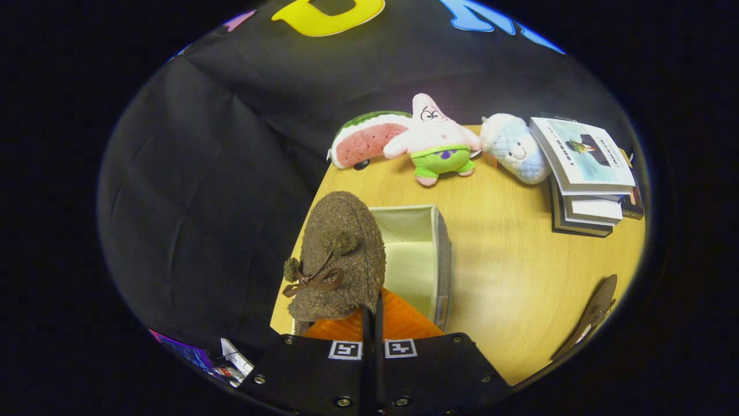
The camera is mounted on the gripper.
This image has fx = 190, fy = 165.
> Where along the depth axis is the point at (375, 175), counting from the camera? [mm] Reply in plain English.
Its depth is about 539mm.
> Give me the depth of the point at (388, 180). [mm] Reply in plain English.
Roughly 507mm from the viewpoint.
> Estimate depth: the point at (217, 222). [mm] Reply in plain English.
About 594mm.
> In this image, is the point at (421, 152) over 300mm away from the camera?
yes
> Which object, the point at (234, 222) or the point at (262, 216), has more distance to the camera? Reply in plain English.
The point at (262, 216) is further away.
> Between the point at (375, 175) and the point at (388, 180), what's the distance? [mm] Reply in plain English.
54mm
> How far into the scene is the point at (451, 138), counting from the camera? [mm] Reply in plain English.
330mm from the camera.
